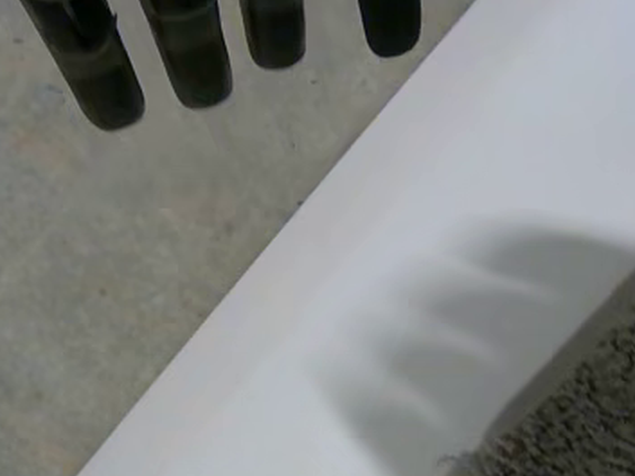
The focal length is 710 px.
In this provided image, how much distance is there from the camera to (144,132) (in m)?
0.500

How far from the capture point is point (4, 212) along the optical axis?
487 mm

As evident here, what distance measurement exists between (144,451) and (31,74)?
0.248 m

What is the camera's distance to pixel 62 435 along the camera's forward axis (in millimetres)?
513

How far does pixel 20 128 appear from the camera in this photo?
0.483 meters

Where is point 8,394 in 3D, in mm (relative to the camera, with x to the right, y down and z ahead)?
(-209, 108, 502)

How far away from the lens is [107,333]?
512mm

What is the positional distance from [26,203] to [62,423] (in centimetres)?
15.4

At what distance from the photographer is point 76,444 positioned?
0.516 m

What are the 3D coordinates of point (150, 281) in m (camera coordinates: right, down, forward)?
(-0.116, 0.031, 0.514)

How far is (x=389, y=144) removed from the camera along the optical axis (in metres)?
0.464

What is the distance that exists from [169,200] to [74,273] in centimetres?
8.1

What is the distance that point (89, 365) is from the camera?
512mm

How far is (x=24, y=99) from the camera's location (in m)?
0.481

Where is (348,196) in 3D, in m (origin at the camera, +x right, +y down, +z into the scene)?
(0.020, -0.026, 0.458)

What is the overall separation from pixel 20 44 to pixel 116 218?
0.394 ft

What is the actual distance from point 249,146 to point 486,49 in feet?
0.584

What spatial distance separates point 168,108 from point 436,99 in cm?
18.1
